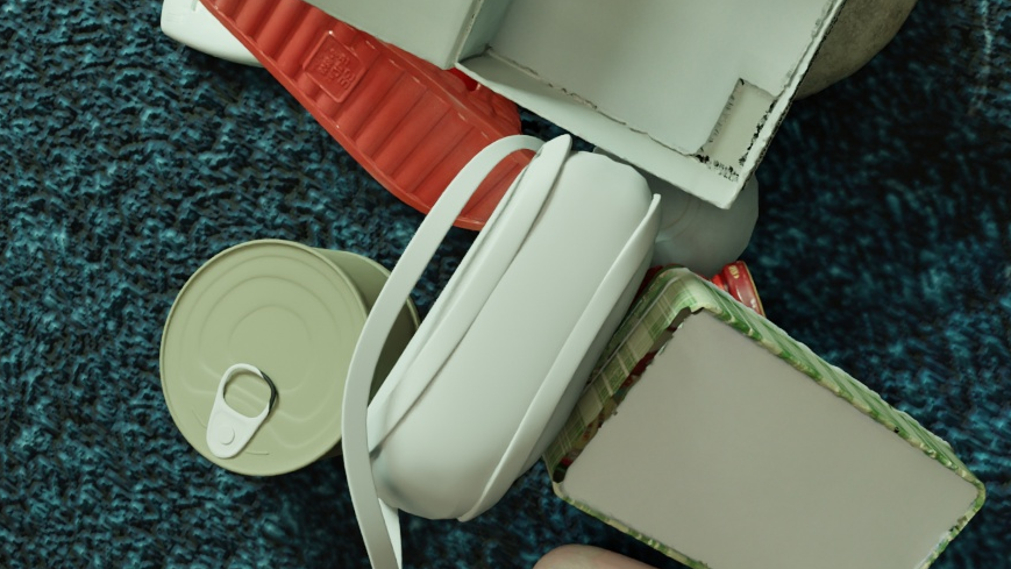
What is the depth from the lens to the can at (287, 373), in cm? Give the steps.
Edge pixels: (274, 239), (274, 475)
True span across the line of sight: about 13.6 cm
Span in pixels = 475 - 239 = 236 px
Focal length: about 1070 px
Depth = focal length * true span / span in pixels = 1070 * 13.6 / 236 = 61.7 cm
